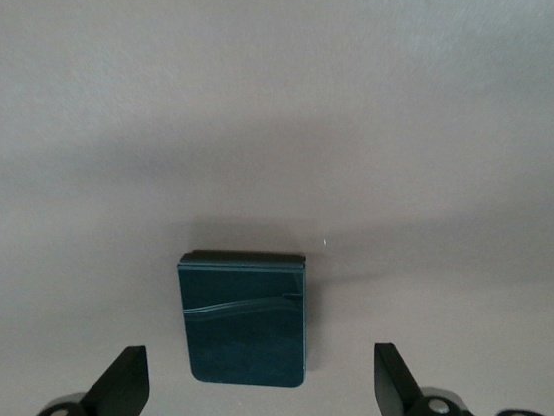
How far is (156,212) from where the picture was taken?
0.224 meters

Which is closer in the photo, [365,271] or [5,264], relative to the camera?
[365,271]

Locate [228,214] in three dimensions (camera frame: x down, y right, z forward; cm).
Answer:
(0.4, -2.8, 21.9)

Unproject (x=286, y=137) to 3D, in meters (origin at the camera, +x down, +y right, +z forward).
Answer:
(-0.037, 0.005, 0.201)

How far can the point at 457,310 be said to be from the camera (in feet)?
0.722

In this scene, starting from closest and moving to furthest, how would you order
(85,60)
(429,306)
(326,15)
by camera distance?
(326,15), (85,60), (429,306)

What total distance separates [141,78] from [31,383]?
23.7cm

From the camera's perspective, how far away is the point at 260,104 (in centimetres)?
19.8

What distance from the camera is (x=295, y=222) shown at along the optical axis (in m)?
0.216

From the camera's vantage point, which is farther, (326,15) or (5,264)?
(5,264)

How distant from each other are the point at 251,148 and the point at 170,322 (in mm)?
126

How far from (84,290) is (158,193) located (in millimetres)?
87

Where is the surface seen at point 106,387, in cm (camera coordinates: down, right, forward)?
(5.6, -5.3, 11.9)

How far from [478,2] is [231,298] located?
7.49 inches

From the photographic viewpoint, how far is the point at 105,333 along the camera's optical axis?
25.7 centimetres

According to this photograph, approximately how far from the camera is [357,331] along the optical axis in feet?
0.765

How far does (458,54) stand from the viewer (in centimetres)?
17.9

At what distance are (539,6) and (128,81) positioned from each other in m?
0.199

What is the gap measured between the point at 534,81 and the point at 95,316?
11.20 inches

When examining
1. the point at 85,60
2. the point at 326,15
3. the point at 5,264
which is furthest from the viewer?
the point at 5,264

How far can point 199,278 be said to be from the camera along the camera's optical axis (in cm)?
21.4

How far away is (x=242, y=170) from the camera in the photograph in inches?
8.27

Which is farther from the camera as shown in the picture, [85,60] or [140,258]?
[140,258]
